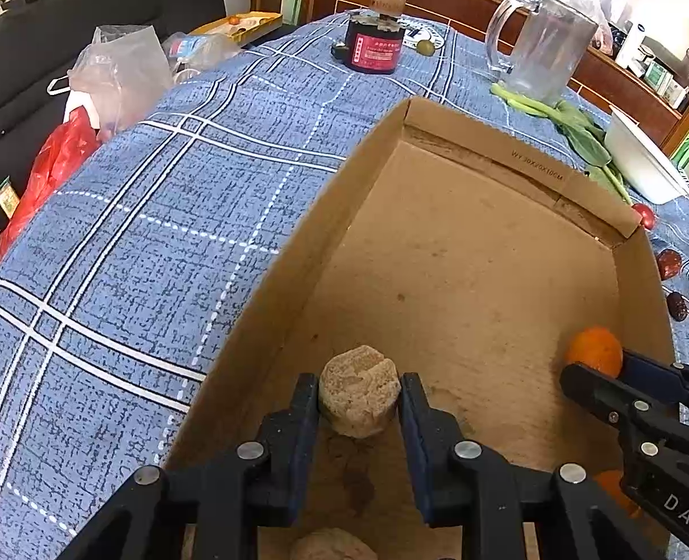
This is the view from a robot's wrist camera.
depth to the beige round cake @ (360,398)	10.9cm
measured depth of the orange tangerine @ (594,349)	13.5cm
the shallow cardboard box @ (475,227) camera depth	20.0cm
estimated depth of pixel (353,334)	14.9cm
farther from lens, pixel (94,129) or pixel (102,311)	pixel (94,129)
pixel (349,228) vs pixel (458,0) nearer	pixel (349,228)
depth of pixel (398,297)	16.3cm
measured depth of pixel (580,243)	21.5cm
